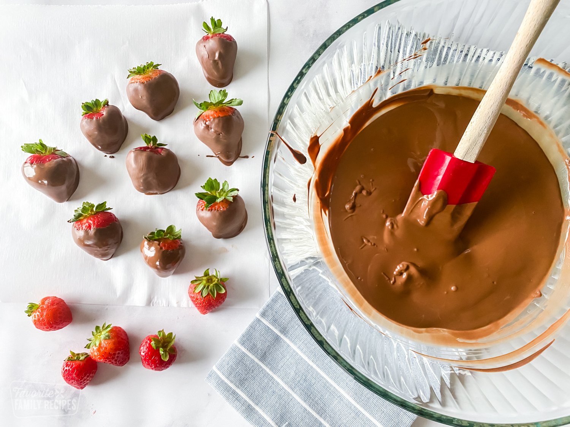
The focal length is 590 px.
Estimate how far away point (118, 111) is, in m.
0.420
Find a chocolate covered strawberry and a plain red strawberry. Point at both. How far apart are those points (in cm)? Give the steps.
Chocolate covered strawberry: pixel (220, 126), depth ≈ 40.2 cm
Plain red strawberry: pixel (208, 291), depth ≈ 40.5 cm
Gap in the image plane ≈ 11.3 cm
Depth gap = 40.5 − 40.2 = 0.3 cm
Straight-line distance = √(gap in the image plane² + depth gap²) = √(11.3² + 0.3²) = 11.3 cm
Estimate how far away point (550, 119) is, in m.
0.376
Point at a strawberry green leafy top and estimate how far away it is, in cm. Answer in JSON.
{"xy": [216, 101], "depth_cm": 41.1}
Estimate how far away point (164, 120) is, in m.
0.426
